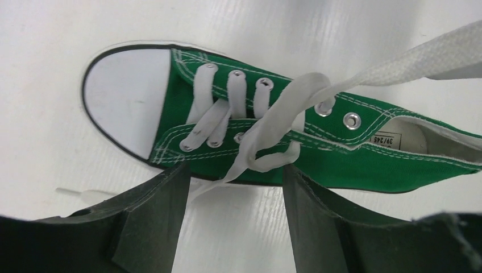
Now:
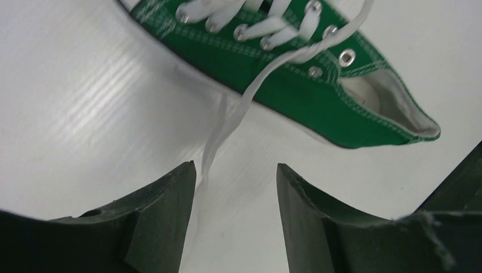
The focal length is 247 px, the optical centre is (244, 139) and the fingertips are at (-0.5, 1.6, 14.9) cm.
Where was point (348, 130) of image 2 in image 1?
[397, 177]
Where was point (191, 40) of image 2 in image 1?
[202, 159]
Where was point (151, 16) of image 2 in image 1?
[163, 157]
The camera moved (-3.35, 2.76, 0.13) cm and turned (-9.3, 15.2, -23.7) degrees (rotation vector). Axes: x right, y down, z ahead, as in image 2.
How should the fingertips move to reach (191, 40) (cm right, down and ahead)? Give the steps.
In image 1: (202, 159)
Lens distortion: small
Corrected for the turn = (202, 159) rotated by (9.3, -15.2, 23.7) degrees = (134, 85)
Parallax in x = 134 - 191 = -57 px
Pixels from centre = 134 - 244 = -110 px
Depth = (focal length × move right - pixels from centre × move ahead) / parallax = (247 × (-3.35) - (-110) × 0.13) / (-57) = (-827.45 - (-14.3)) / (-57) = -813.15 / (-57) = 14.3 cm
Right of the camera = (x - centre x) × depth / focal length = (191 - 244) × 14.3 / 247 = -3.1 cm
Down from the camera = (y - centre y) × depth / focal length = (40 - 139) × 14.3 / 247 = -5.7 cm
Offset = (right, down, depth) - fingertips = (-3.1, -5.7, 14.3) - (-0.5, 1.6, 14.9) = (-2.6, -7.3, -0.6) cm
Between the fingers? no
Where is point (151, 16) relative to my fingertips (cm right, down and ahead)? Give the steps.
In image 1: (163, 157)
Lens distortion: small
Corrected for the turn = (163, 157) rotated by (9.3, -15.2, 23.7) degrees = (90, 63)
Parallax in x = 90 - 151 = -61 px
Pixels from centre = 90 - 244 = -154 px
Depth = (focal length × move right - pixels from centre × move ahead) / parallax = (247 × (-3.35) - (-154) × 0.13) / (-61) = (-827.45 - (-20.02)) / (-61) = -807.43 / (-61) = 13.2 cm
Right of the camera = (x - centre x) × depth / focal length = (151 - 244) × 13.2 / 247 = -5.0 cm
Down from the camera = (y - centre y) × depth / focal length = (16 - 139) × 13.2 / 247 = -6.6 cm
Offset = (right, down, depth) - fingertips = (-5.0, -6.6, 13.2) - (-0.5, 1.6, 14.9) = (-4.5, -8.2, -1.7) cm
Between the fingers? no
